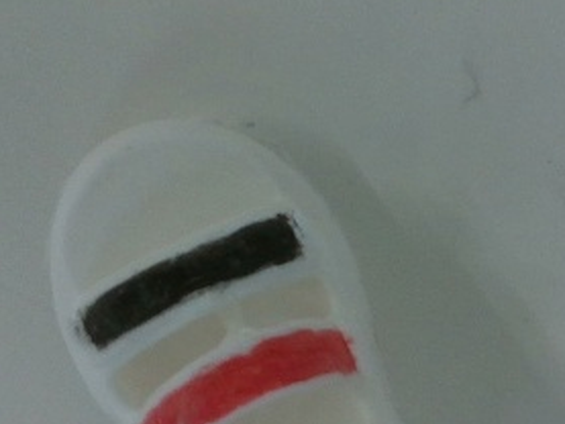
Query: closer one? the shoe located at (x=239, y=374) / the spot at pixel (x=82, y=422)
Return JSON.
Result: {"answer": "shoe located at (x=239, y=374)"}
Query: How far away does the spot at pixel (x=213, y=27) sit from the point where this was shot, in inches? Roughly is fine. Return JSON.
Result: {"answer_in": 8}
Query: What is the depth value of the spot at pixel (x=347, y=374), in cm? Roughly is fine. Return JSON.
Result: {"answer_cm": 18}
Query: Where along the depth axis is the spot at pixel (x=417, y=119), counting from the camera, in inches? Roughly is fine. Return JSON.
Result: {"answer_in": 8}
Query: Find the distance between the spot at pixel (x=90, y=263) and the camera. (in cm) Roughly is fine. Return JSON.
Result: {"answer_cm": 19}
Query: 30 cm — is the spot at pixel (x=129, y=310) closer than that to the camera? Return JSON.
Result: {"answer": true}
